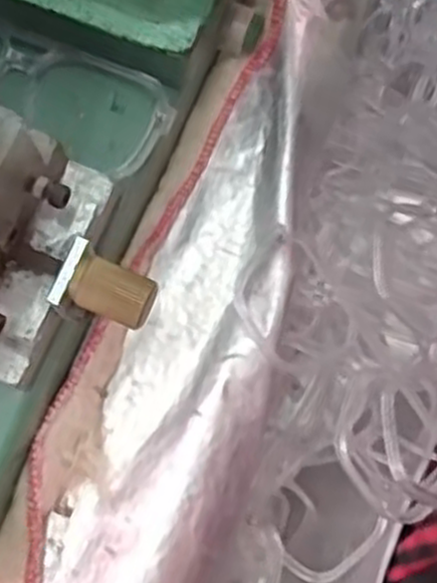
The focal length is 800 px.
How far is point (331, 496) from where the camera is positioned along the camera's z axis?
43.5cm

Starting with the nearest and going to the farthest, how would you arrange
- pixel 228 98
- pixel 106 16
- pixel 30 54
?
pixel 106 16
pixel 30 54
pixel 228 98

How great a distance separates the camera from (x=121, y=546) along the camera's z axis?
1.109 feet

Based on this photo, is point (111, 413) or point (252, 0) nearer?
point (111, 413)

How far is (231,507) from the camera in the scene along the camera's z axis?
0.352 m

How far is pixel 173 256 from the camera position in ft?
1.195

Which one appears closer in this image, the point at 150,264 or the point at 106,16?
the point at 106,16

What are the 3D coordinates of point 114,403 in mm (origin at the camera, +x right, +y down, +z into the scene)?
(-45, 48, 355)

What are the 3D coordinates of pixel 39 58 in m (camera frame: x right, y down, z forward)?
(-0.078, -0.102, 0.336)

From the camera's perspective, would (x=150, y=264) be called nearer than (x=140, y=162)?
No

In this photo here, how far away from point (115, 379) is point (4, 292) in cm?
8.6

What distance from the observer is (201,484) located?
13.56 inches

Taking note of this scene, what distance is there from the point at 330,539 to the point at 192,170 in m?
0.196

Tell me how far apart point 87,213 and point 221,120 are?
0.116m

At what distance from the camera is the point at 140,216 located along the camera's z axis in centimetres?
36.1

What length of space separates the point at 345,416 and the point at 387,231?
0.121m

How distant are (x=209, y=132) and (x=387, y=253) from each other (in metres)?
0.130

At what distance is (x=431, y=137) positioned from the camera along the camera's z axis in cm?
60.7

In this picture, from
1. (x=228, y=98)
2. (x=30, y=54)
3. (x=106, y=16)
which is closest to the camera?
(x=106, y=16)

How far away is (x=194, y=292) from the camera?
1.187ft

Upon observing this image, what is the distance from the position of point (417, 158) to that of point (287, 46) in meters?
0.259

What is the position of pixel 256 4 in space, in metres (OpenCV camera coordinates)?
(0.020, -0.145, 0.392)

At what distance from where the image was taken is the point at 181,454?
0.343 meters
